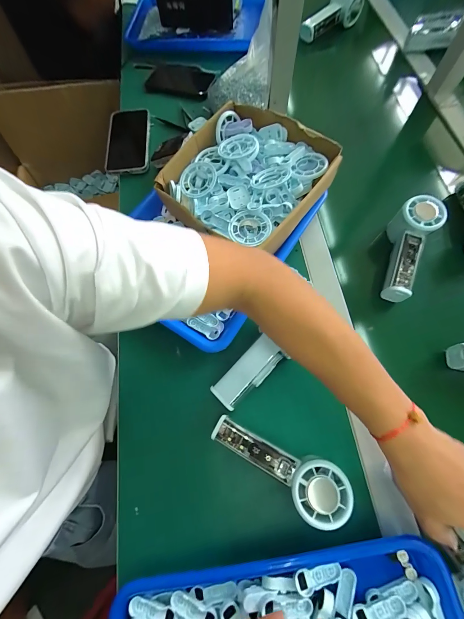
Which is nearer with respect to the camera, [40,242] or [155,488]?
[40,242]

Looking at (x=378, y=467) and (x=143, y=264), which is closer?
(x=143, y=264)

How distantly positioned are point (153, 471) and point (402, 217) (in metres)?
0.50

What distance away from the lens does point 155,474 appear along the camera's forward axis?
13.51 inches

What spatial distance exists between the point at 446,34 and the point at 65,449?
92.7cm

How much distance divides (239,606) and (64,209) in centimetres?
38.9

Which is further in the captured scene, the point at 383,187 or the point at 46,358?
the point at 383,187

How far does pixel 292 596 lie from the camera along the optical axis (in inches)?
10.10

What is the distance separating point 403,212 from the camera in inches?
14.87

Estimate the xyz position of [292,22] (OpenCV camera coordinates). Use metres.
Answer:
(0.093, -0.439, 0.399)

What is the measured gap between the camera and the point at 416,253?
0.37 meters

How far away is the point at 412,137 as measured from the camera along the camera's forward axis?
1.993 feet

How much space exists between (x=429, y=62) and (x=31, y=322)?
837 millimetres

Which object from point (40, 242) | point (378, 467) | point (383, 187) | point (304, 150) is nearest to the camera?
point (40, 242)

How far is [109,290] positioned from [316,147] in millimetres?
372

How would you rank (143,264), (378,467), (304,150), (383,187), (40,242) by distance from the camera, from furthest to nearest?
(383,187) > (304,150) > (378,467) > (143,264) > (40,242)

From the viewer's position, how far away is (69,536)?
364mm

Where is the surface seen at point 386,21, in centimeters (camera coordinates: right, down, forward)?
(50.5, -94.0, 85.1)

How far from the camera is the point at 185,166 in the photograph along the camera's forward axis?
0.39 metres

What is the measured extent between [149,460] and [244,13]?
91.7cm

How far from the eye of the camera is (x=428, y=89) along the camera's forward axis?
52.6cm

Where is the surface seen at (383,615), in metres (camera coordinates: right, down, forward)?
(0.143, 0.288, 0.245)

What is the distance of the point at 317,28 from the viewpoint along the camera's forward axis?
58.9cm
